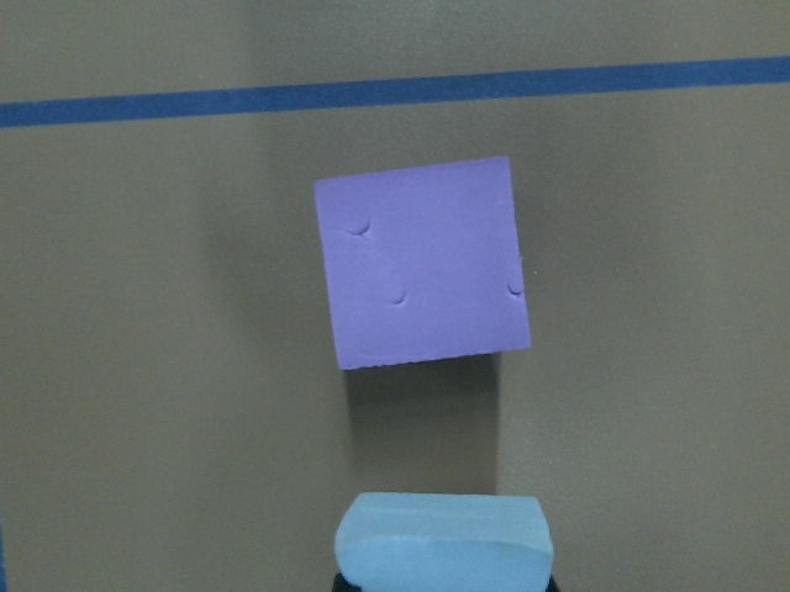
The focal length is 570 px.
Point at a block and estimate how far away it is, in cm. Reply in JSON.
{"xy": [421, 241], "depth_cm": 17.6}
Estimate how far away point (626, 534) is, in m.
0.245
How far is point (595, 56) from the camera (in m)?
0.227
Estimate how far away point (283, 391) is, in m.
0.243
